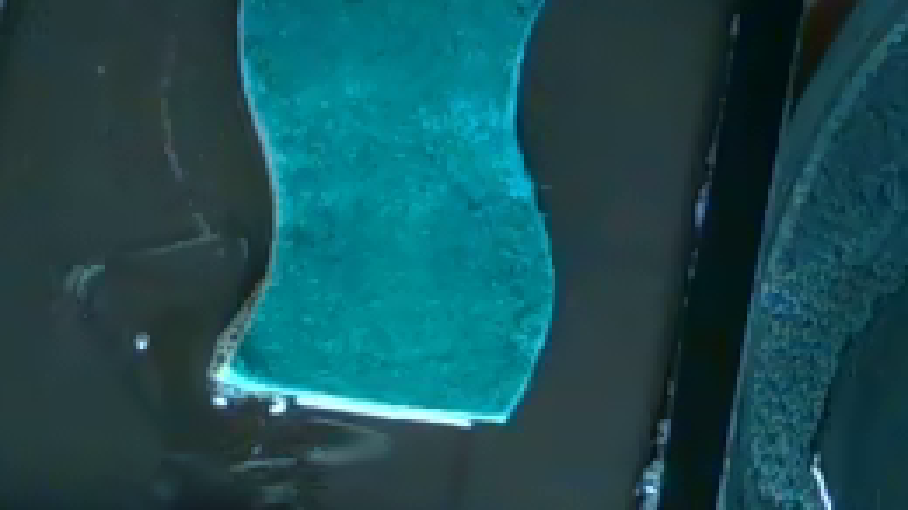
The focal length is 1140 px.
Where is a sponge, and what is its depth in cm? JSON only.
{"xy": [396, 151], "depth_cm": 26.3}
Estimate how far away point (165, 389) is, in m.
0.269
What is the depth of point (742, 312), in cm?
28.1
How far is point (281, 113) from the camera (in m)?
0.257
